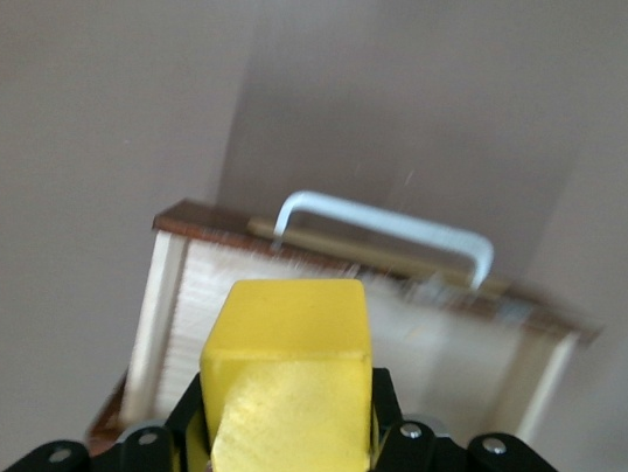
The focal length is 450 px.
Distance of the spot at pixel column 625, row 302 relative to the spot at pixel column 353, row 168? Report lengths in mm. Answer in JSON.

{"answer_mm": 357}

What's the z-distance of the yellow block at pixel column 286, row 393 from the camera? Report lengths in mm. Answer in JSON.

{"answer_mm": 135}

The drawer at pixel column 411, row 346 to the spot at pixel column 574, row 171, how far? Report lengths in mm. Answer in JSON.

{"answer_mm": 261}

